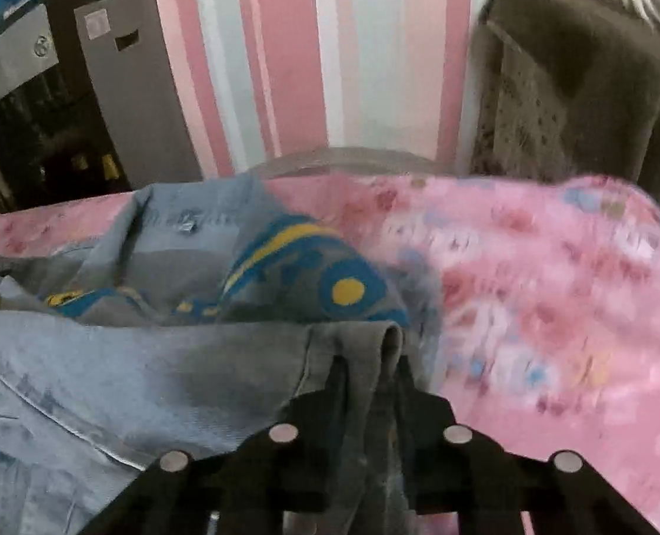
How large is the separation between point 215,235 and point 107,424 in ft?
0.572

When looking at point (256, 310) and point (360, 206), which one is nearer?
point (256, 310)

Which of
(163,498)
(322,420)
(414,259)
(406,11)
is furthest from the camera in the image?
(406,11)

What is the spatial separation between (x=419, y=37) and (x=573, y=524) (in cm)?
72.8

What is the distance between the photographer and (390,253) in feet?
0.805

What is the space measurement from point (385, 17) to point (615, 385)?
0.671 metres

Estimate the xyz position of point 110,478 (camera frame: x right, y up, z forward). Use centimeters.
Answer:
(-10.8, -9.9, 12.8)

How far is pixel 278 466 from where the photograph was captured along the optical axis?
0.065 metres

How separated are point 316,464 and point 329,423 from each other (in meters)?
0.012

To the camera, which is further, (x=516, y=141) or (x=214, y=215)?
(x=516, y=141)

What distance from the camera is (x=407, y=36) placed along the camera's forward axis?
574 millimetres

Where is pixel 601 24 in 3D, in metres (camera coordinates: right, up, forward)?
(0.275, 0.261, 0.233)

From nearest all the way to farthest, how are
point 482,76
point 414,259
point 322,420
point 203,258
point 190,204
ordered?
1. point 322,420
2. point 414,259
3. point 203,258
4. point 190,204
5. point 482,76

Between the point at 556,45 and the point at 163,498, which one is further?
the point at 556,45

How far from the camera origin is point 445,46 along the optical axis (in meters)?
0.577

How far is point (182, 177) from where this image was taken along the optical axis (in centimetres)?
77.2

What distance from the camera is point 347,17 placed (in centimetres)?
56.1

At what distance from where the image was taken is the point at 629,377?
0.149 meters

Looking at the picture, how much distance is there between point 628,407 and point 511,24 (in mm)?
520

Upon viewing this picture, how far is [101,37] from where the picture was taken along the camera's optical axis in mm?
409

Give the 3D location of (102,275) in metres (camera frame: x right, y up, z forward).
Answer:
(-0.183, -0.006, 0.250)

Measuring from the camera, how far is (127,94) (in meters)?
0.521

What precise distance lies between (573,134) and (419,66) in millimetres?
416
